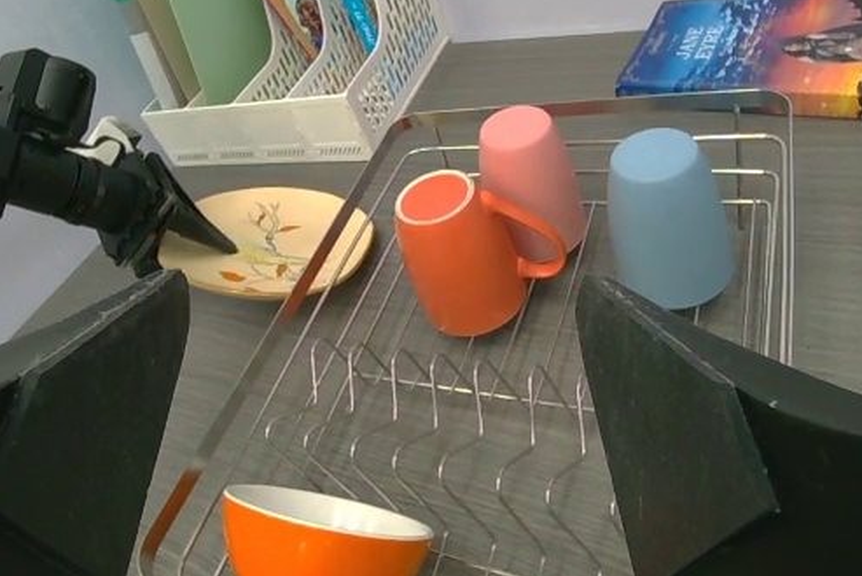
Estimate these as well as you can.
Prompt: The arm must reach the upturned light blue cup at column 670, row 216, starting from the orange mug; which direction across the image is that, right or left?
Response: right

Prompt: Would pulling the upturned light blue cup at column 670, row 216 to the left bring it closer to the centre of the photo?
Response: yes

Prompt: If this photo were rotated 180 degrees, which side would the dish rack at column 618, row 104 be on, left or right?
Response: left

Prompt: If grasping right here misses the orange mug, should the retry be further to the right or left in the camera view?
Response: right

